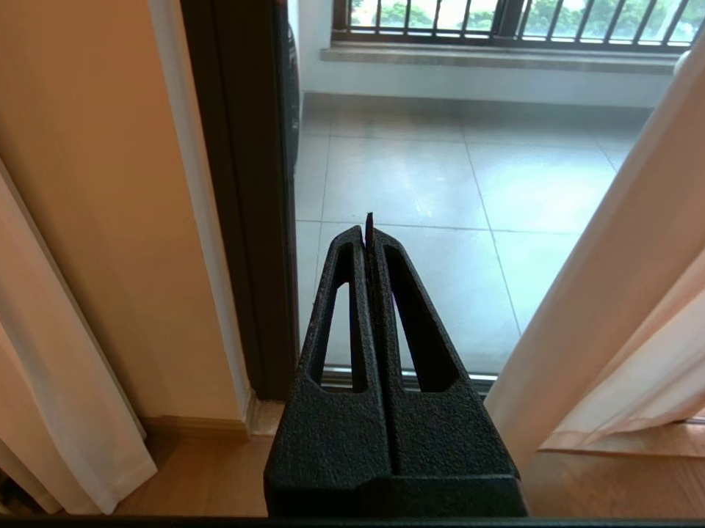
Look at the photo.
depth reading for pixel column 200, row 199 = 66 cm
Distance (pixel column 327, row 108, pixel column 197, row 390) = 147 cm
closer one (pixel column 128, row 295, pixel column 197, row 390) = pixel column 128, row 295
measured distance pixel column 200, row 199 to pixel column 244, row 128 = 12 cm
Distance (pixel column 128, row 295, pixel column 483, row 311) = 98 cm
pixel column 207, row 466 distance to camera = 109 cm
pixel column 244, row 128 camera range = 64 cm
